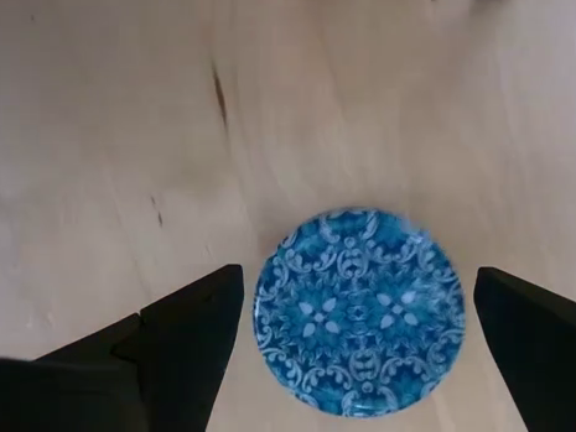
the blue patterned candle holder seen at (357, 311) separation from fingertips: 1.0 cm
